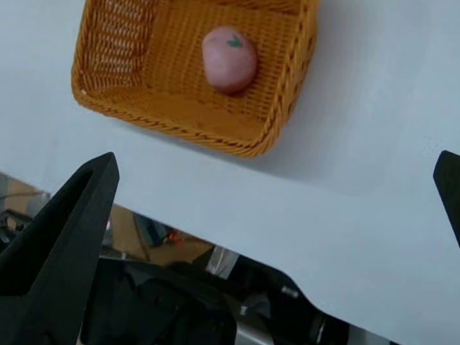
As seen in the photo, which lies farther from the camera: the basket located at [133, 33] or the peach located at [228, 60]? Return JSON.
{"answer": "basket"}
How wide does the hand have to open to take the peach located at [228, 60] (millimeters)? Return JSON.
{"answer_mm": 55}
